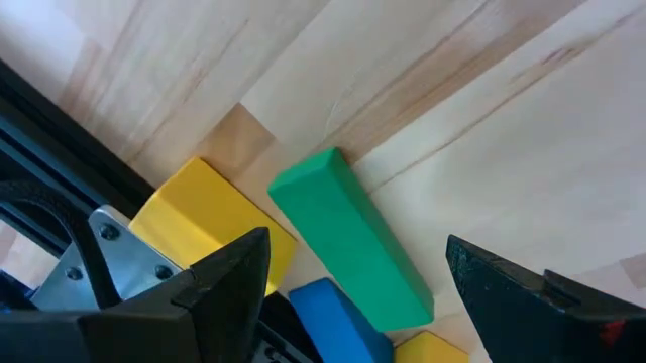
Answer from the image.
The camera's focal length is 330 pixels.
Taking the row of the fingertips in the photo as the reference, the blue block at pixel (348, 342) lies below it.
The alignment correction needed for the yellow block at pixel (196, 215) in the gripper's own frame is 6.1 centimetres to the left and 0.1 centimetres up.
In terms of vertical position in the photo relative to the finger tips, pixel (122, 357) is further down.
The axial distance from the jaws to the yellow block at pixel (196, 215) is 1.9 centimetres.
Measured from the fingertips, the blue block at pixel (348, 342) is 8.4 centimetres away.
